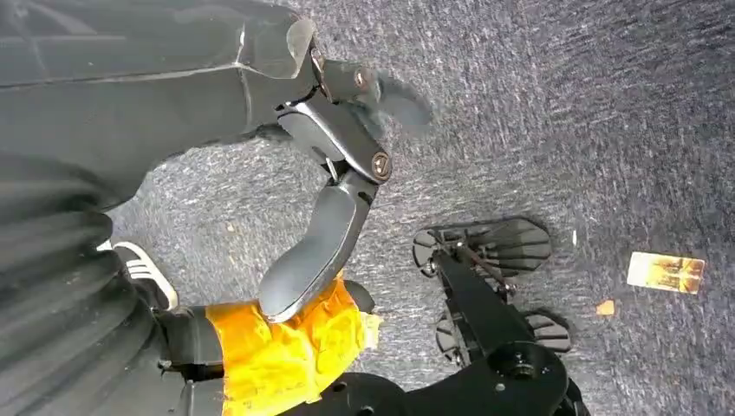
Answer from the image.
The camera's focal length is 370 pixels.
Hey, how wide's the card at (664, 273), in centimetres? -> 5.3 centimetres
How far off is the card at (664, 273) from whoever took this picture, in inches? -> 21.1 inches
